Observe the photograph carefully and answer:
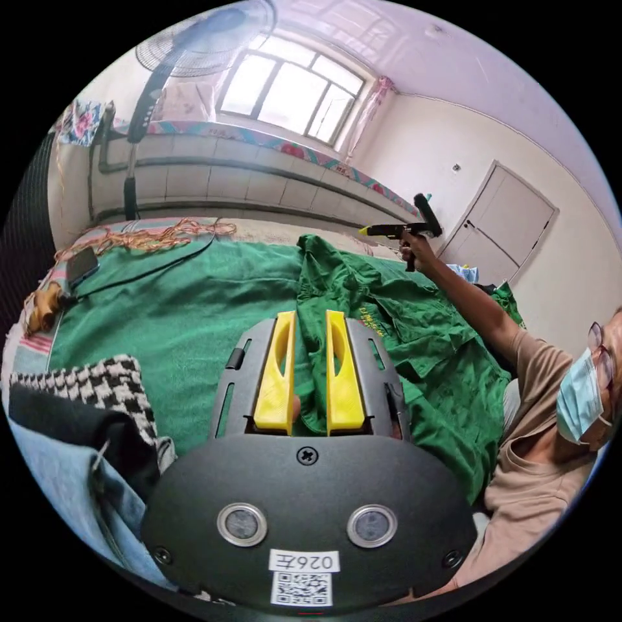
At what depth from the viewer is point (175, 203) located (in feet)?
2.591

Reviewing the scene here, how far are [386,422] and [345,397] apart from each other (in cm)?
2.0

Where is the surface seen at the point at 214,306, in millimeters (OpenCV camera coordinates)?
(-182, -18, 309)

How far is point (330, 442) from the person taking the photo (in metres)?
0.049

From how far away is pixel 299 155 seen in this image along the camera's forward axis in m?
0.939

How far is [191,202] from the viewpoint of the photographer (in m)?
0.845

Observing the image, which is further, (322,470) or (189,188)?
(189,188)

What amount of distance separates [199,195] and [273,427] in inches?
51.18

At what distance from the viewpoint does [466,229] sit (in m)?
1.714

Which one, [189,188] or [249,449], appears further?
[189,188]

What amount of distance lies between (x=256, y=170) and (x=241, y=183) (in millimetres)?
124

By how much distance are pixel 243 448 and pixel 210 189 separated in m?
1.300

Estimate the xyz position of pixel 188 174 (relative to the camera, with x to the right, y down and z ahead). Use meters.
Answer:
(-0.717, -0.816, 0.705)

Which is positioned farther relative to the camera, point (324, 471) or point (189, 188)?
point (189, 188)

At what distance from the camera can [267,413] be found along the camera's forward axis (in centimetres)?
6.4

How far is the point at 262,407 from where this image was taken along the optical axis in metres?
0.066

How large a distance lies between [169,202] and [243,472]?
132.8 centimetres

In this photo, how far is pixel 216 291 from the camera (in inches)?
12.66

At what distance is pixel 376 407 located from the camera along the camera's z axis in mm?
65

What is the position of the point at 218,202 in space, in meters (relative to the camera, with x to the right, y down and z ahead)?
(-0.607, -0.731, 0.942)
